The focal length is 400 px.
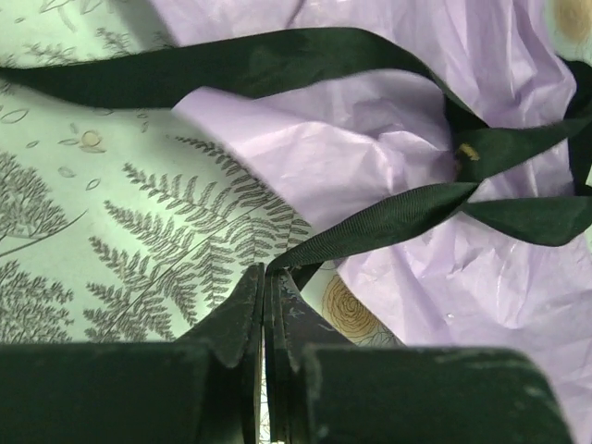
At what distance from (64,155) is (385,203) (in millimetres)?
143

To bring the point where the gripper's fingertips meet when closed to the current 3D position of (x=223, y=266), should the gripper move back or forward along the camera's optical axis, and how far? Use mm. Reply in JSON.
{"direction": "forward", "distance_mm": 49}

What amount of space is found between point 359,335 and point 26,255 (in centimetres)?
17.0

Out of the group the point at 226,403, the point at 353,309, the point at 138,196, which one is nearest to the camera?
the point at 226,403

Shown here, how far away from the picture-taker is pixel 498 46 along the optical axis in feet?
0.721

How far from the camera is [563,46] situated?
0.312 meters

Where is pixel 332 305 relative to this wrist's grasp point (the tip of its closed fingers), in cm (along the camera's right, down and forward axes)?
(3.0, 2.6, 7.0)

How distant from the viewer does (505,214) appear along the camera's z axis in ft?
0.634

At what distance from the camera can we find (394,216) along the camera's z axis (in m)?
0.161

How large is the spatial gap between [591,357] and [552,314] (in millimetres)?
37

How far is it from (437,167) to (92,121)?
166 millimetres

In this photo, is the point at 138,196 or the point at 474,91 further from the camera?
the point at 474,91

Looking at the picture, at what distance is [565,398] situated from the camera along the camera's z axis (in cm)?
23.1

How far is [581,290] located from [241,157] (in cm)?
21.6

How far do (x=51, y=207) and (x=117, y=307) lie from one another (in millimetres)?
54

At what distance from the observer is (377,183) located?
0.575 ft

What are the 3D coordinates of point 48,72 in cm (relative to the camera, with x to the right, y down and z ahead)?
(-10.9, -6.6, 16.9)

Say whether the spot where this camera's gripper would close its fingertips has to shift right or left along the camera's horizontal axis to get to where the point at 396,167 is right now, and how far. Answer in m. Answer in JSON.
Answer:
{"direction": "right", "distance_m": 0.054}

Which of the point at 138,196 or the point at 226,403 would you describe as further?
the point at 138,196

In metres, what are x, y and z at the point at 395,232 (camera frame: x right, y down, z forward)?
(0.040, 0.004, 0.161)

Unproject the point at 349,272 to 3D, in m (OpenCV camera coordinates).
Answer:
(0.023, 0.022, 0.178)

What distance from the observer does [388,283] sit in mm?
186

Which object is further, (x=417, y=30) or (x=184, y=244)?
(x=417, y=30)

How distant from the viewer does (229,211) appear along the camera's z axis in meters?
0.201

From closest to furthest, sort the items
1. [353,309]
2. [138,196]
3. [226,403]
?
[226,403] < [138,196] < [353,309]

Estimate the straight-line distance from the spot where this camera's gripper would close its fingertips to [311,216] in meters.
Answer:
0.037

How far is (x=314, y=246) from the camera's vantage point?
0.150 m
